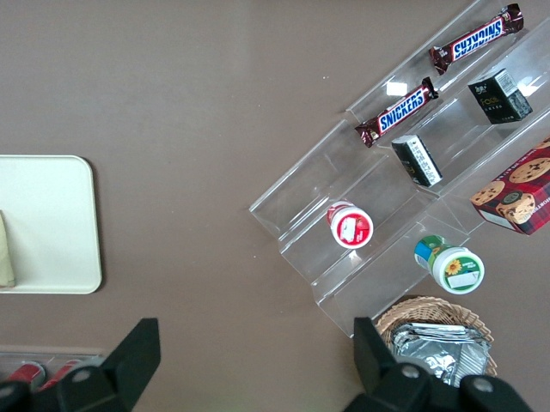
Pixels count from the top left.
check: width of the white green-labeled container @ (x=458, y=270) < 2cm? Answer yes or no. No
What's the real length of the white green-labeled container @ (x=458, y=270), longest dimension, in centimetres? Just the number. 8.4
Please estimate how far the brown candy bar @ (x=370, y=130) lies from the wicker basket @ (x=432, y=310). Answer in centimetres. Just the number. 33.9
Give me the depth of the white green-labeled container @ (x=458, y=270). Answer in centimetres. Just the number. 37.2
